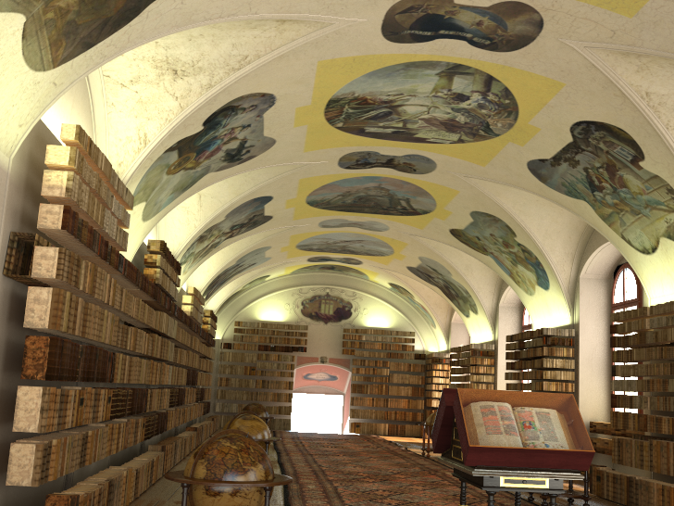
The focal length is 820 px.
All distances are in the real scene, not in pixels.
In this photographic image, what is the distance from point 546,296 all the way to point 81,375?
51.9ft

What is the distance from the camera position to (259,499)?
26.4ft

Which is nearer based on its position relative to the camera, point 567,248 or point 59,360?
point 59,360

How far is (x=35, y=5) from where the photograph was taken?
777cm

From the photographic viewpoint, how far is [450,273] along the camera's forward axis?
99.3ft

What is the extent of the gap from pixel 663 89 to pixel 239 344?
27.5 metres

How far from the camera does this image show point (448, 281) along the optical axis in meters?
31.3

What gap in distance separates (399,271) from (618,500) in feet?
64.7

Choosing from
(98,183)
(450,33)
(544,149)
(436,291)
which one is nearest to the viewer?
(98,183)

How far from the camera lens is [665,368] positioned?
14.9 metres

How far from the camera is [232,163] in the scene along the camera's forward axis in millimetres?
17509

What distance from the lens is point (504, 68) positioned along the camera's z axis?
1386cm

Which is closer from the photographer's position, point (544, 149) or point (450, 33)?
point (450, 33)

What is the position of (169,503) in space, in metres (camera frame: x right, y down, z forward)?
(-2.63, 3.95, 13.07)

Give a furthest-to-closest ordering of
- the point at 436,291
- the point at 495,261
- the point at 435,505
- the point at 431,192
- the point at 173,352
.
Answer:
the point at 436,291
the point at 495,261
the point at 431,192
the point at 173,352
the point at 435,505

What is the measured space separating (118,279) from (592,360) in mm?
13318

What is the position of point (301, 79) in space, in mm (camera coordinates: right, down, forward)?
(-609, -2983, 14105)

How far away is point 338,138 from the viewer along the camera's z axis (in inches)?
713

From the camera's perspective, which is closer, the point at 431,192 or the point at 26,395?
the point at 26,395

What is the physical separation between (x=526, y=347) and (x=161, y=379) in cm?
1047

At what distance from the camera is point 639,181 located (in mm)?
15497

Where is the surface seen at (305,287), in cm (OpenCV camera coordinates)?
(-152, 166, 3931)

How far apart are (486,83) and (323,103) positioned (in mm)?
3110
